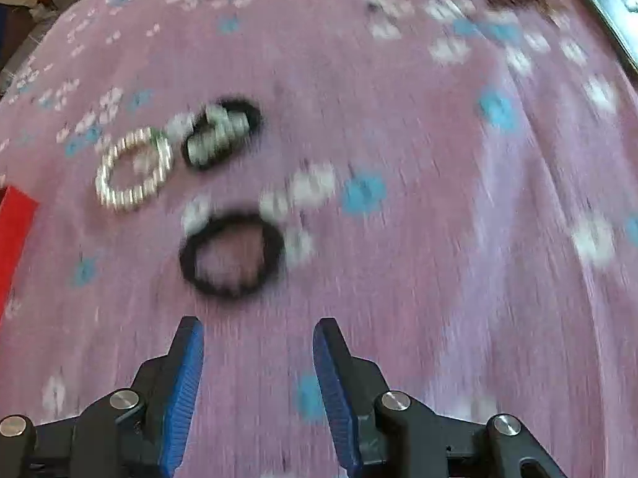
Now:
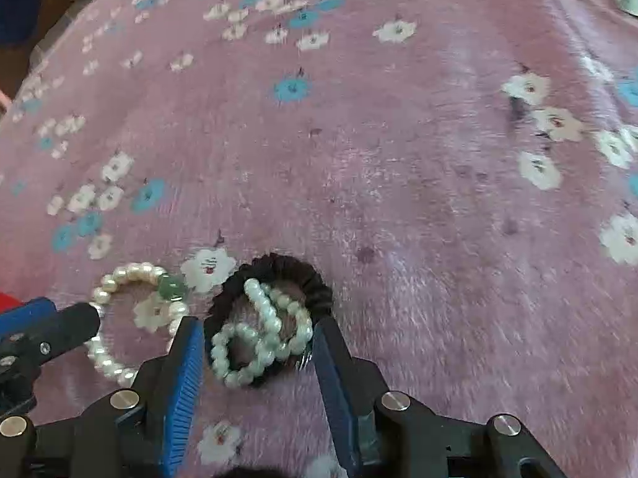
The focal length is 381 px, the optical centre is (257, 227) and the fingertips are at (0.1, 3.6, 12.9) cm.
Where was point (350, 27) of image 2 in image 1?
out of view
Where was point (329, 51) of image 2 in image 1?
[254, 3]
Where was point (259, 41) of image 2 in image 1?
[208, 7]
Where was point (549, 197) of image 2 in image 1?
[391, 42]
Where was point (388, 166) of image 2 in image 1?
[291, 49]
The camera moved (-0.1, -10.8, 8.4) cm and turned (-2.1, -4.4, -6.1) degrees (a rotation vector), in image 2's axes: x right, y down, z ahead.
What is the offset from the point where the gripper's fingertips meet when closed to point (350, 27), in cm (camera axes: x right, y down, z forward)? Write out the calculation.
Same point in image 1: out of view, so can't triangulate
Depth: about 21.8 cm
Right of the camera: about 6.1 cm
Down from the camera: about -13.1 cm
From the fingertips = (right, down, depth) - fingertips = (6.1, -13.1, 21.8) - (0.1, 3.6, 12.9) = (6.0, -16.7, 8.9) cm
Between the fingers? no
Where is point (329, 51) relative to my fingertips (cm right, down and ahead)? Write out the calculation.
Same point in image 1: (254, 3)
Lens distortion: too large to triangulate
Depth: about 21.5 cm
Right of the camera: about 4.5 cm
Down from the camera: about -10.9 cm
From the fingertips = (right, down, depth) - fingertips = (4.5, -10.9, 21.5) - (0.1, 3.6, 12.9) = (4.4, -14.5, 8.6) cm
Between the fingers? no
